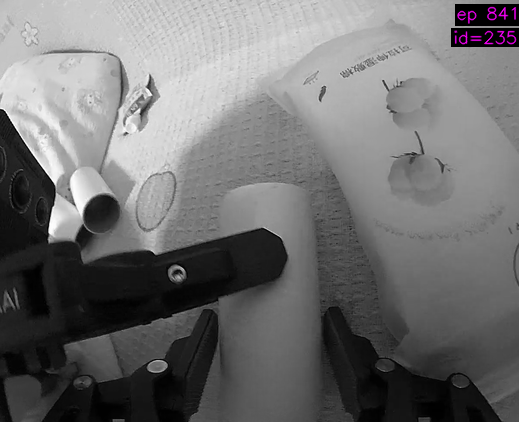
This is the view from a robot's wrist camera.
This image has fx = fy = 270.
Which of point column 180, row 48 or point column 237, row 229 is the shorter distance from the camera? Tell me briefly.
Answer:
I'd say point column 237, row 229.
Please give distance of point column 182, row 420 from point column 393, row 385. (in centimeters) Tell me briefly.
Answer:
Somewhere around 6.2 cm.
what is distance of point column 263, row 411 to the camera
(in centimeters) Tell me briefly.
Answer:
I'd estimate 8.1 cm.
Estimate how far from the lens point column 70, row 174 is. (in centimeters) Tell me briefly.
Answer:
It's about 27.1 cm away.
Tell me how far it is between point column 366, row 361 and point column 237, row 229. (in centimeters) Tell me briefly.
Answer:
Somewhere around 7.0 cm.
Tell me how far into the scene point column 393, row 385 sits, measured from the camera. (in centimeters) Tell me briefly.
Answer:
5.7 cm.
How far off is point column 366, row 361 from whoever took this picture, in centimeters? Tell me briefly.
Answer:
Approximately 7.2 cm.
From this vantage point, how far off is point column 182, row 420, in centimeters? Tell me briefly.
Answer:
I'd estimate 5.6 cm.
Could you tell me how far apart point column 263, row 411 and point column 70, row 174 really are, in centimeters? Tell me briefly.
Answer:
Approximately 33.0 cm.
